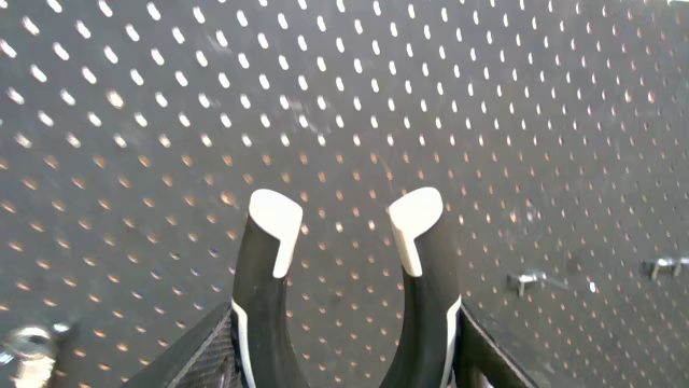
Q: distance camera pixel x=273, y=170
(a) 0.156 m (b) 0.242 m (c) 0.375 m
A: b
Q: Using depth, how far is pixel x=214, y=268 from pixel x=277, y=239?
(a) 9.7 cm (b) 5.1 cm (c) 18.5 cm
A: c
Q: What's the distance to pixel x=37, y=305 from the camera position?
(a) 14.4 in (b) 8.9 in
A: b
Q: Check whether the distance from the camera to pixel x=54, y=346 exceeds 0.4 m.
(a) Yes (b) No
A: b
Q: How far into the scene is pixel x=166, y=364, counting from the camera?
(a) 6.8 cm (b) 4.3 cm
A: a
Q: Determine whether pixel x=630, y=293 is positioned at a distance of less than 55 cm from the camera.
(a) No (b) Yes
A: b
